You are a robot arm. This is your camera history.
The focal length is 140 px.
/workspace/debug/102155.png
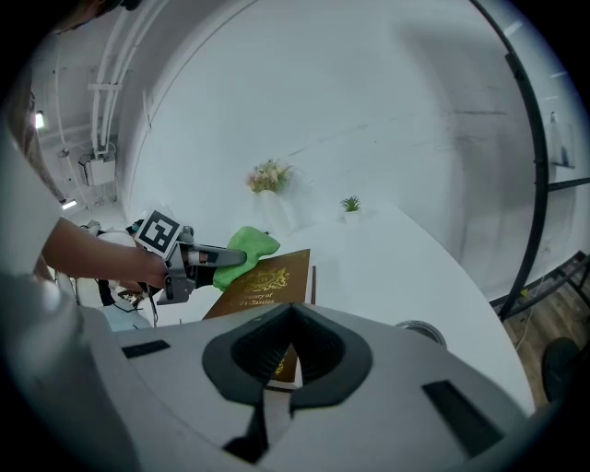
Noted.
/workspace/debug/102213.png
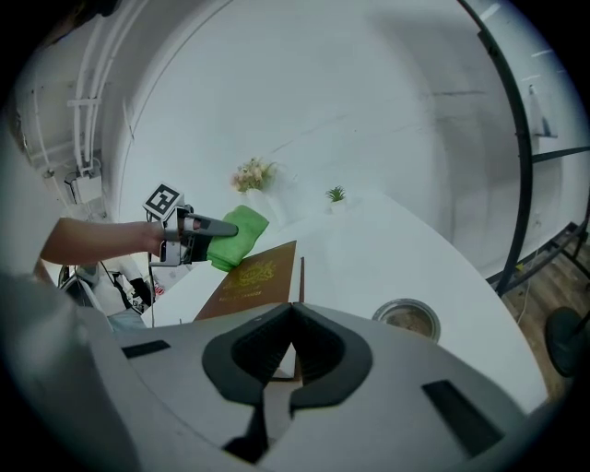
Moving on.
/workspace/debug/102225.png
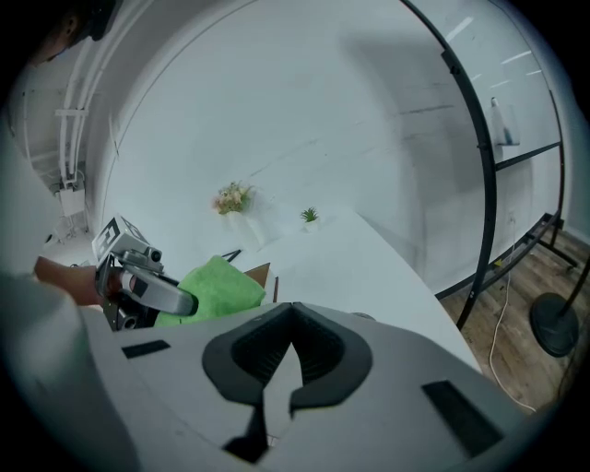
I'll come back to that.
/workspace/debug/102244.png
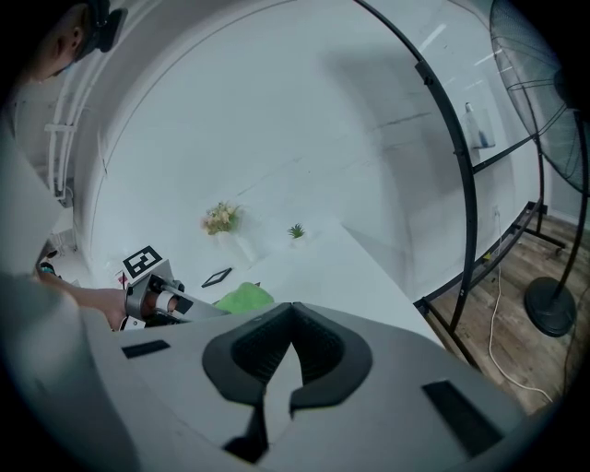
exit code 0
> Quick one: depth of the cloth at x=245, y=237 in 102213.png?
About 0.286 meters.
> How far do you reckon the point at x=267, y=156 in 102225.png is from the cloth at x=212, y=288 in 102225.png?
Somewhere around 0.547 meters.
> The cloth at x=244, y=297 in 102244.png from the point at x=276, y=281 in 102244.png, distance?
It's about 0.206 meters.
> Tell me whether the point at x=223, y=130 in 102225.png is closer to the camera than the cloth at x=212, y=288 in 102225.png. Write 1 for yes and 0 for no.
0
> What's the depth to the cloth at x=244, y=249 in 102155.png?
That's 0.273 meters.
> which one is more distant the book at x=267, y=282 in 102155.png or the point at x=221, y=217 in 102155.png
The point at x=221, y=217 in 102155.png.
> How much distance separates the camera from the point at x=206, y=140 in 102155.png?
Maybe 0.631 meters.
